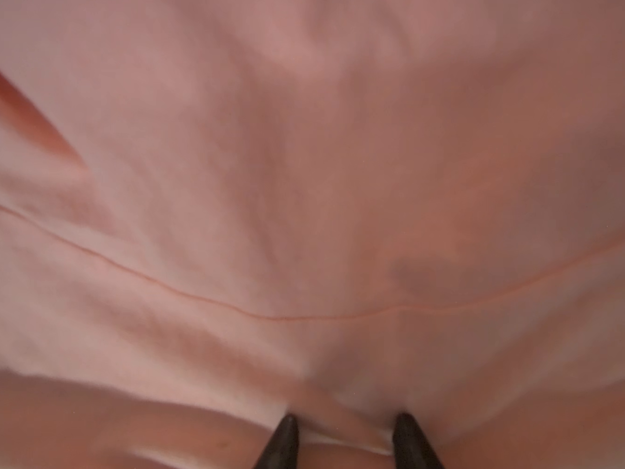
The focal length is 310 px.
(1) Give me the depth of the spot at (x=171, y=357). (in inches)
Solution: 3.7
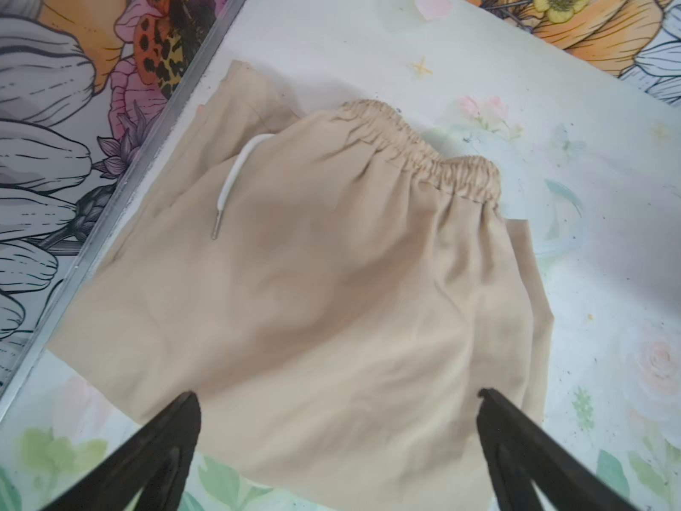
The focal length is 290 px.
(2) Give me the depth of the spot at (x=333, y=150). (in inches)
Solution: 8.2
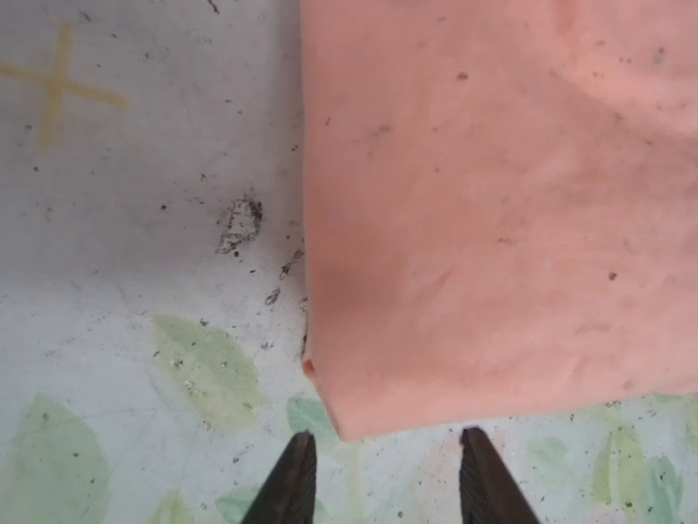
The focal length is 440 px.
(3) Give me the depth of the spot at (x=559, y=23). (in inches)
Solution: 4.6
